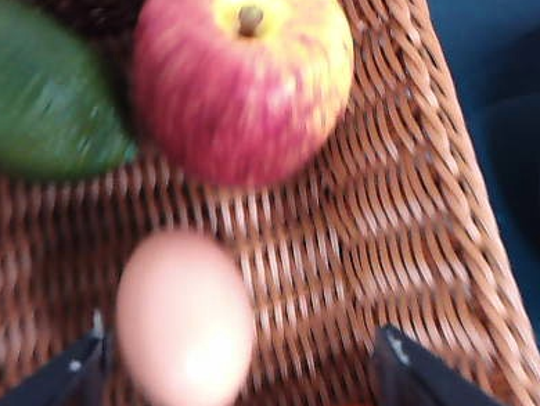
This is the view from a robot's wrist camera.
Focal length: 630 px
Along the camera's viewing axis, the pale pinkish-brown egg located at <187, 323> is 7.6 inches out.
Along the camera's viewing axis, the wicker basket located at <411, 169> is 8.4 inches out.
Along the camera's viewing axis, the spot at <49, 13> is 9.1 inches out.
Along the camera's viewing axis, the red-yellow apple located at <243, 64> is 6.9 inches out.
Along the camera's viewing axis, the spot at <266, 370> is 9.2 inches out.
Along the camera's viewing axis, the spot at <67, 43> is 7.5 inches out.
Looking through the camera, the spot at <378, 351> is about 4.8 inches away.
